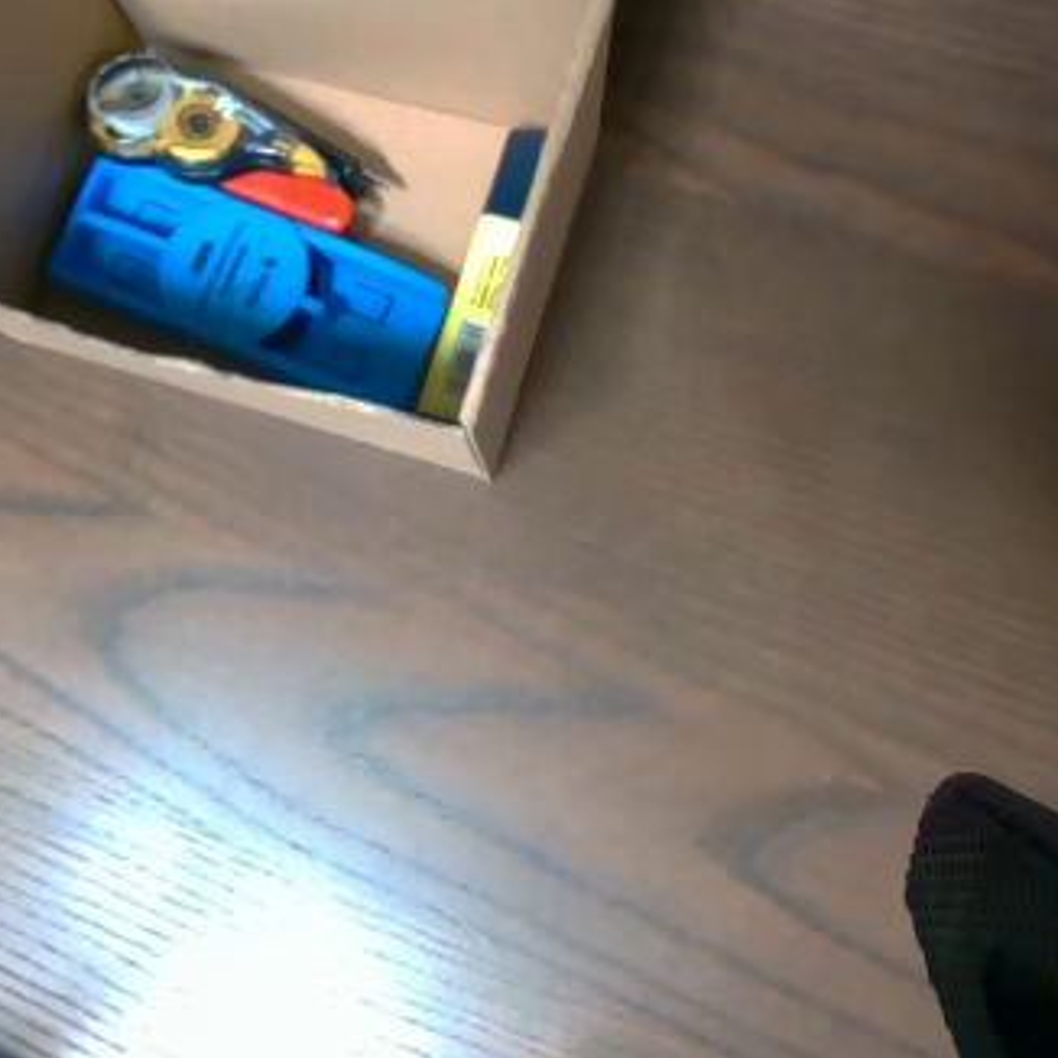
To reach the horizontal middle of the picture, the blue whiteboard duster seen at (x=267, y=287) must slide right.
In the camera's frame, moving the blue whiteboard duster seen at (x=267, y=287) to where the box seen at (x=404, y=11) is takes 5 cm right, 8 cm up and 3 cm back.
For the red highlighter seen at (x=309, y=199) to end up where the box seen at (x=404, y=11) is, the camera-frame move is 3 cm right, 5 cm up and 4 cm back.
